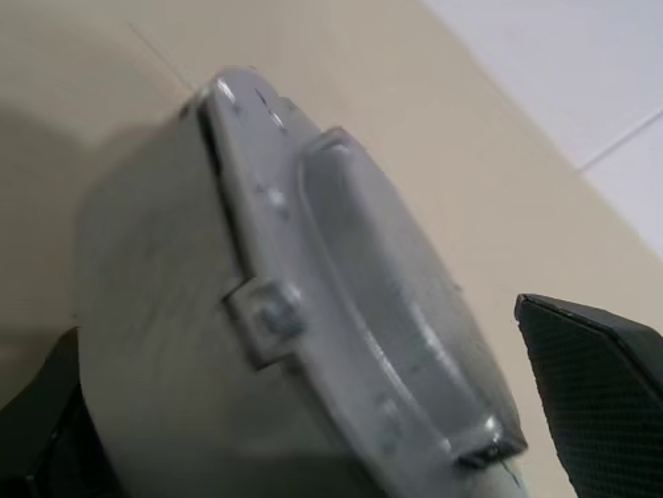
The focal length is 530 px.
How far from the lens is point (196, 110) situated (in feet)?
0.221

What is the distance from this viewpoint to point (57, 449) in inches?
2.37

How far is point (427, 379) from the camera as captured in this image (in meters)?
0.068

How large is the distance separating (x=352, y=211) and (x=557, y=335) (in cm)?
4.7

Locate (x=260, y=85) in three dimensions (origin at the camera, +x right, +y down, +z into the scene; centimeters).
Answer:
(-1.0, -2.4, 7.8)

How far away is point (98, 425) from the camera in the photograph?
2.53 inches

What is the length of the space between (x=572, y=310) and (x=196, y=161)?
66 millimetres

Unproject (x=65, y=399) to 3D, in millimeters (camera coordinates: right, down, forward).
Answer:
(-33, 19, 63)

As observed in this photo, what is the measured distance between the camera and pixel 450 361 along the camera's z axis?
0.233ft

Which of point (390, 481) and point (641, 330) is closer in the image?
point (390, 481)

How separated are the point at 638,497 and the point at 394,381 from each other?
37 mm

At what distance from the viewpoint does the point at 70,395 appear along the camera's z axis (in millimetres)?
64

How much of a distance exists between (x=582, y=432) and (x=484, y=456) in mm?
24

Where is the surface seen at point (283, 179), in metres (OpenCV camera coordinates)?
(-0.006, -0.009, 0.069)

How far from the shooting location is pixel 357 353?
0.062 meters

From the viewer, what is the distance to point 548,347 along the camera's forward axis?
9.5 centimetres

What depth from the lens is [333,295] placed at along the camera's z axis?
0.210 feet

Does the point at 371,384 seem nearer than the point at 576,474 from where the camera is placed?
Yes

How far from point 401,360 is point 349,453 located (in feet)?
0.047
